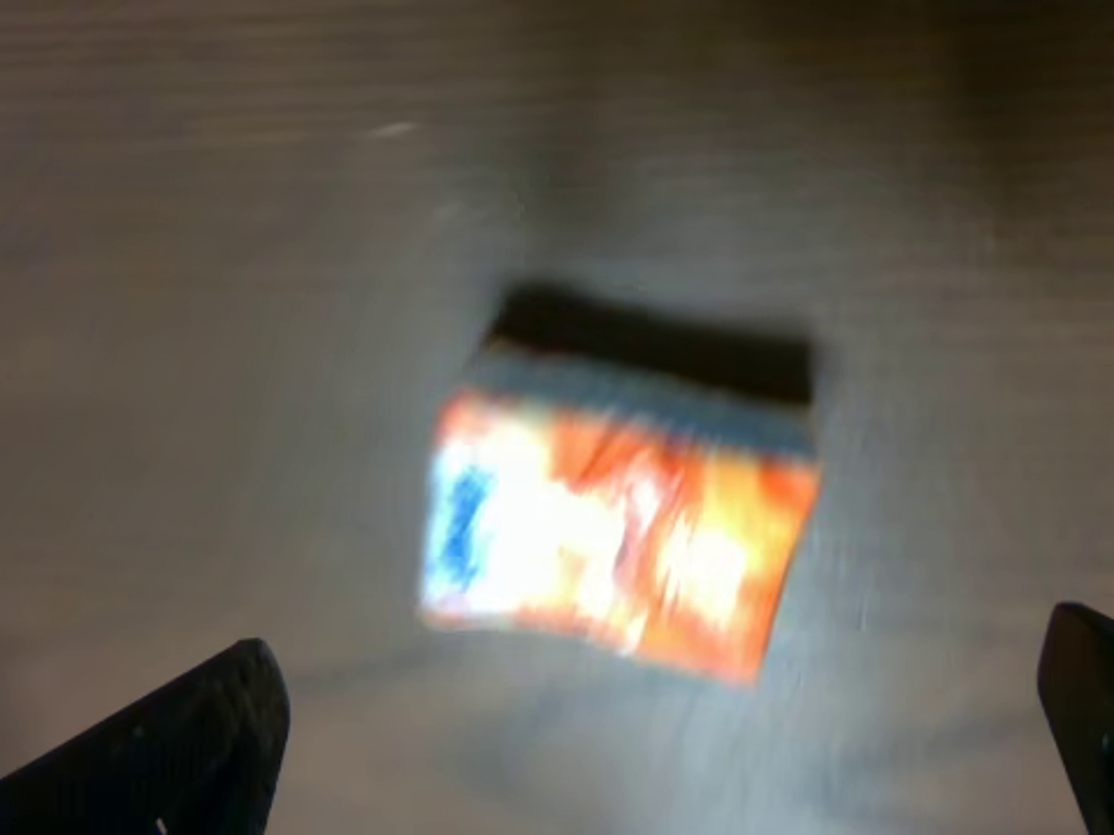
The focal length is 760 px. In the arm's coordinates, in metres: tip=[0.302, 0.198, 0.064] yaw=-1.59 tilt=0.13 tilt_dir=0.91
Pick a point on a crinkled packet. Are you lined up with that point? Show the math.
Crinkled packet: pixel (625, 476)
Spot straight below the gripper: (664, 538)
Gap right in the picture ≈ -0.007 m
Gap up in the picture ≈ 0.011 m
Picture right, in the arm's axes = (cos(yaw), sin(yaw)) = (cos(-1.59), sin(-1.59)) = (-0.019, -1.000)
Picture up, in the arm's axes = (-sin(yaw), cos(yaw)) = (1.000, -0.019)
Move = gap right × picture right + gap up × picture up = -0.007 × (-0.019, -1.000) + 0.011 × (1.000, -0.019) = (0.011, 0.007) m
New position = tip + move = (0.302, 0.198) + (0.011, 0.007) = (0.313, 0.205) m
Distance to move = √(0.011² + 0.007²) = 0.013 m
Lined up (within 0.02 m)? 0.013 < 0.02, so yes
